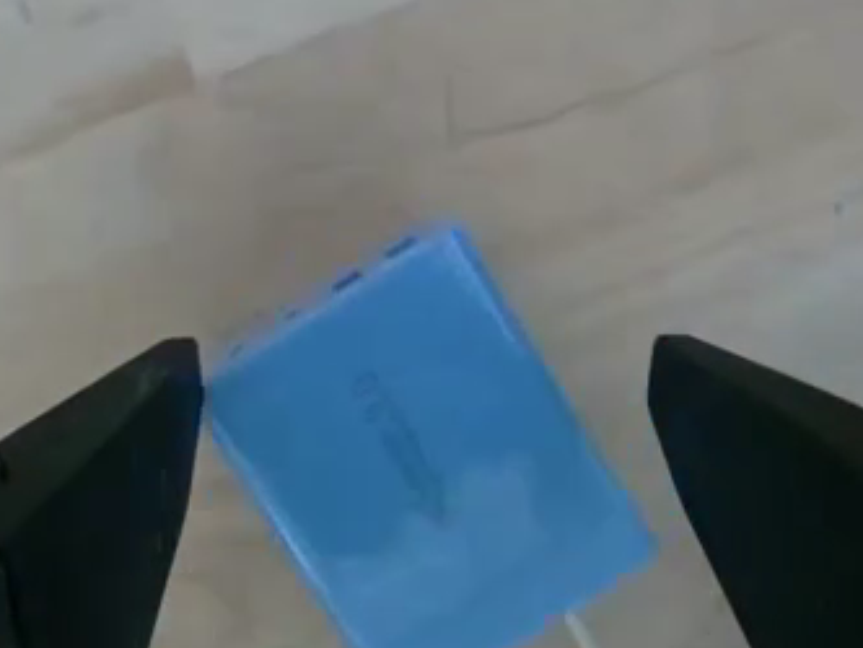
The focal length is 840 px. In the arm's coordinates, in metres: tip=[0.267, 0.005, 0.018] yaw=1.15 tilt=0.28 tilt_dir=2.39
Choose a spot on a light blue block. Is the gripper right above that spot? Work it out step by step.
Light blue block: pixel (431, 457)
Spot straight below the gripper: (421, 364)
Gap right in the image ≈ 0.000 m
Gap up in the image ≈ -0.011 m
Image right, in the arm's axes = (cos(yaw), sin(yaw)) = (cos(1.15), sin(1.15)) = (0.408, 0.913)
Image up, in the arm's axes = (-sin(yaw), cos(yaw)) = (-0.913, 0.408)
Move = gap right × image right + gap up × image up = 0.000 × (0.408, 0.913) + (-0.011) × (-0.913, 0.408) = (0.010, -0.004) m
Goal = tip + move = (0.267, 0.005) + (0.010, -0.004) = (0.277, 0.001) m
Length of the move = √(0.010² + (-0.004)²) = 0.011 m
Lined up (within 0.02 m)? 0.011 < 0.02, so yes
